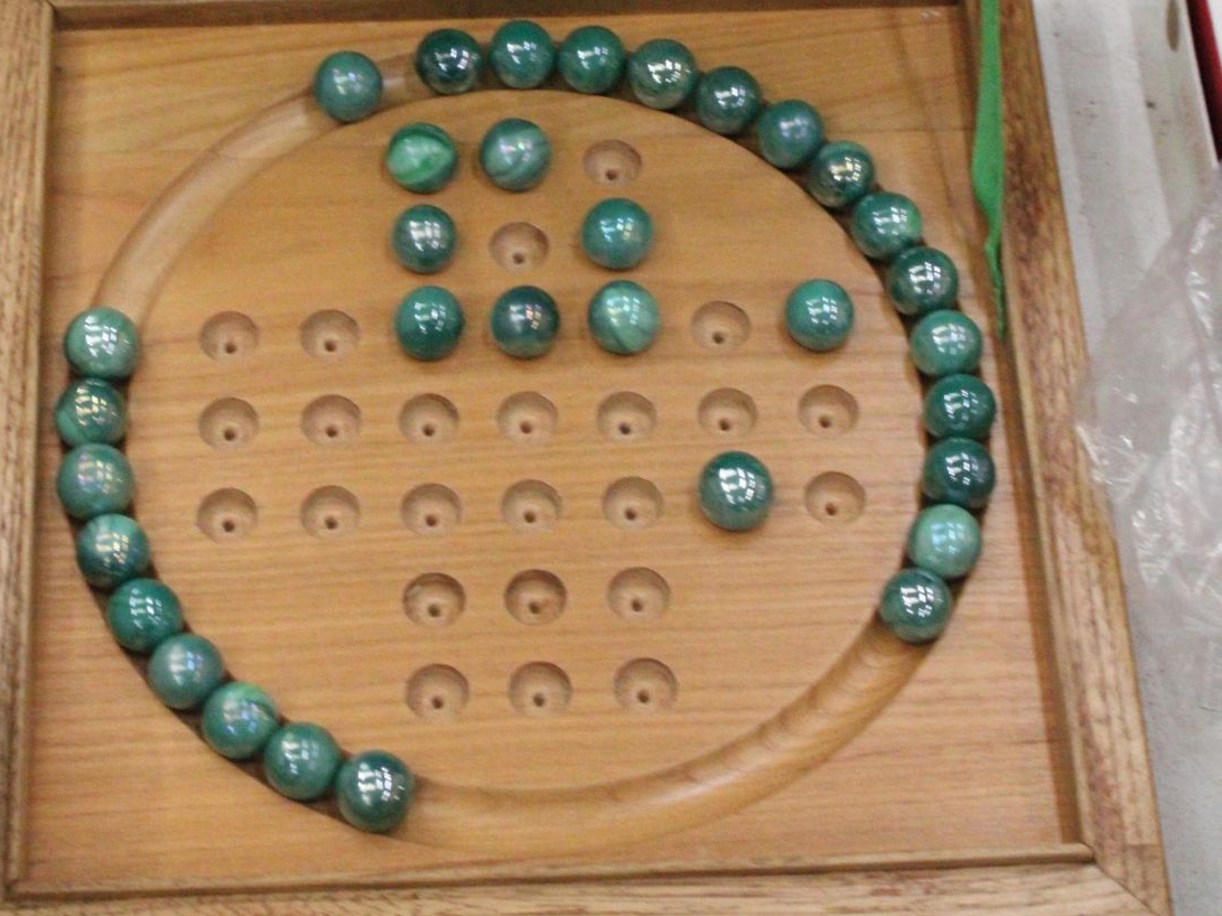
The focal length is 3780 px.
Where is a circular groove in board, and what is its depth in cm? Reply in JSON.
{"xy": [582, 427], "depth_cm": 86.4}
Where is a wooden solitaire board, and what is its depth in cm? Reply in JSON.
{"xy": [515, 514], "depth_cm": 85.4}
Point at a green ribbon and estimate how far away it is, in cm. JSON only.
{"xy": [986, 0], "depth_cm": 88.3}
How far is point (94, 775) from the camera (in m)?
0.818
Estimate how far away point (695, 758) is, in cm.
82.4
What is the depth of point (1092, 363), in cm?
88.3
